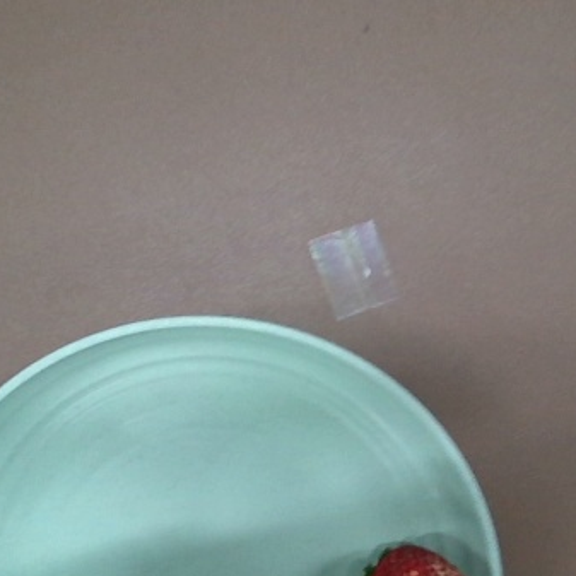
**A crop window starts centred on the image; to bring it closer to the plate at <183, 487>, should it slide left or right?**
left

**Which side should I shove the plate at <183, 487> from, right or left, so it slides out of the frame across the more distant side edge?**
left

